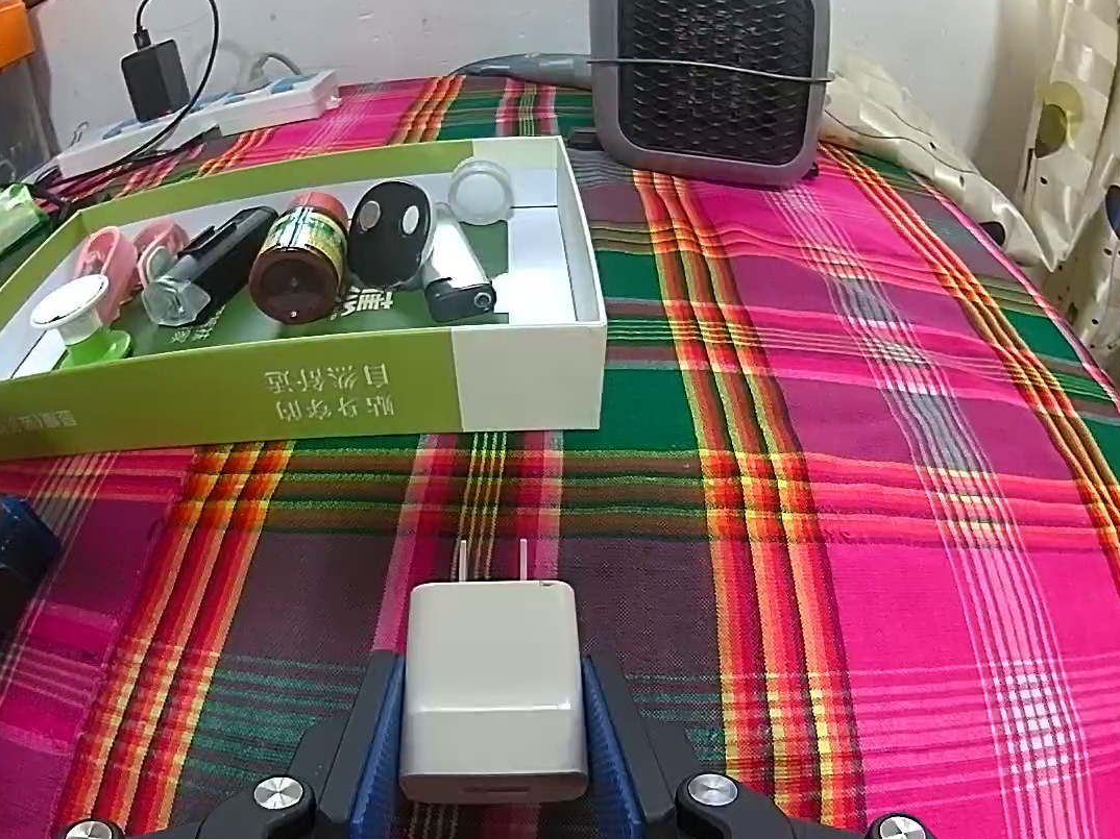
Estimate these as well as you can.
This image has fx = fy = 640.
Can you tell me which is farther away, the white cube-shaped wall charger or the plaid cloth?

The plaid cloth.

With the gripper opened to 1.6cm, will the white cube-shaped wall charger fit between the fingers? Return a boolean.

False

